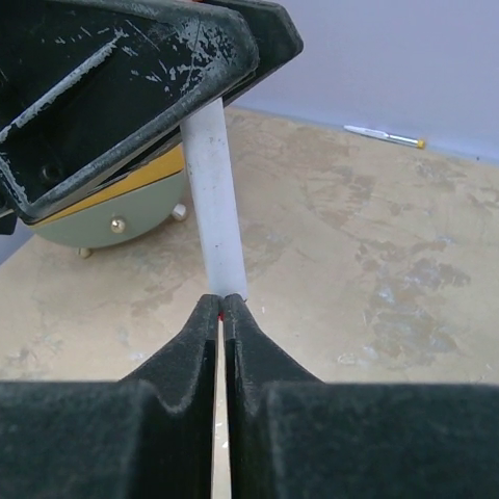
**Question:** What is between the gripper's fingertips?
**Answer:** the end of a white strip

**Question:** In this image, how far are the gripper's fingertips from the white pen located at <217, 208>? Measure in mm.
**Answer:** Distance from the claw tips to the white pen located at <217, 208> is estimated at 37 mm.

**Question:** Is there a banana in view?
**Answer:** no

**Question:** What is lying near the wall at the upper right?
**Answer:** a pen

